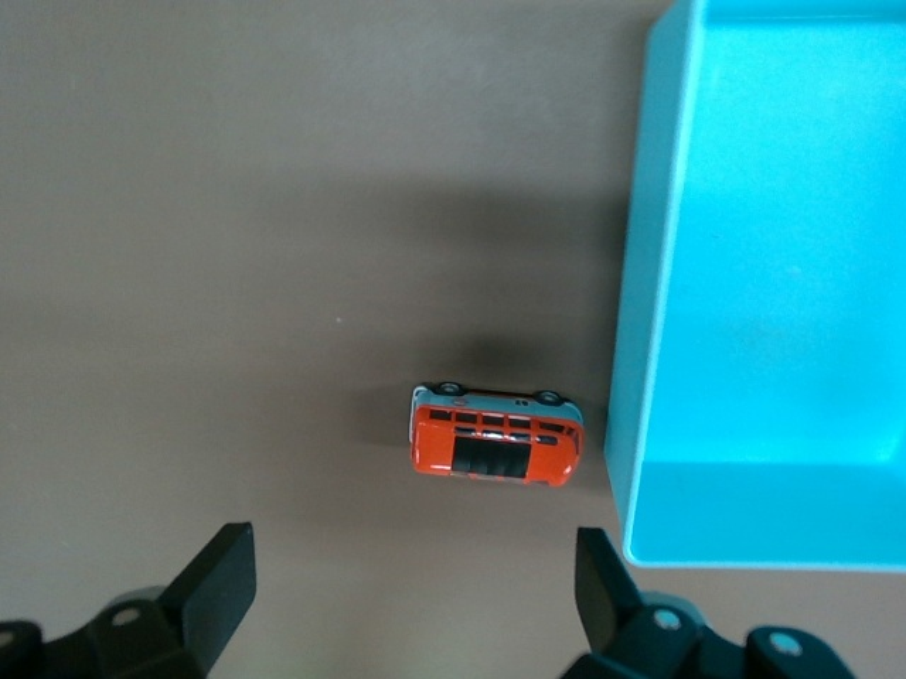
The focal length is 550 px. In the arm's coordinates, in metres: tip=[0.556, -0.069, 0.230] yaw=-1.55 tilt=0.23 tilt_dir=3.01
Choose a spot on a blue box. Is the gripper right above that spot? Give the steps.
Blue box: pixel (756, 444)
Going straight down, the gripper lands at: (449, 312)
Offset right in the image ~ 0.233 m
Offset up in the image ~ -0.104 m
Image right, in the arm's axes = (cos(yaw), sin(yaw)) = (cos(-1.55), sin(-1.55)) = (0.021, -1.000)
Image up, in the arm's axes = (-sin(yaw), cos(yaw)) = (1.000, 0.021)
Move = offset right * image right + offset up * image up = 0.233 * (0.021, -1.000) + (-0.104) * (1.000, 0.021) = (-0.099, -0.235) m
Target = tip + move = (0.556, -0.069) + (-0.099, -0.235) = (0.457, -0.304) m
Distance to move = sqrt((-0.099)**2 + (-0.235)**2) = 0.255 m
Lined up (within 0.02 m)? 0.255 >= 0.02, so no
